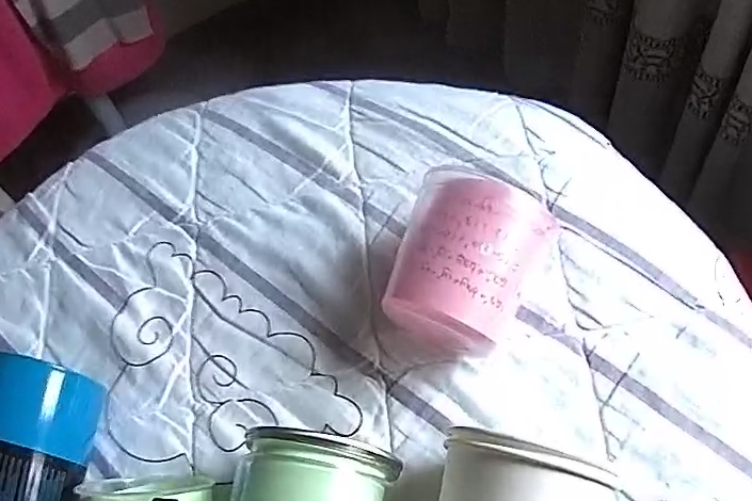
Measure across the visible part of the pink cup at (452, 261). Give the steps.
Actual size: about 5.5 cm
Opposite edges: (402, 239), (522, 292)
Apparent size = sqrt((522 - 402)^2 + (292 - 239)^2) = 131 px
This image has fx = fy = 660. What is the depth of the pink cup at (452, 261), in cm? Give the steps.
Depth = focal length * actual size / apparent size = 660 * 5.5 / 131 = 27.7 cm
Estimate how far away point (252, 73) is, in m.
1.141
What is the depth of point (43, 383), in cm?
26.0
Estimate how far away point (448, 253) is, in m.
0.267
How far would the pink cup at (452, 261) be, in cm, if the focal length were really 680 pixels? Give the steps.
Depth = focal length * actual size / apparent size = 680 * 5.5 / 131 = 28.5 cm
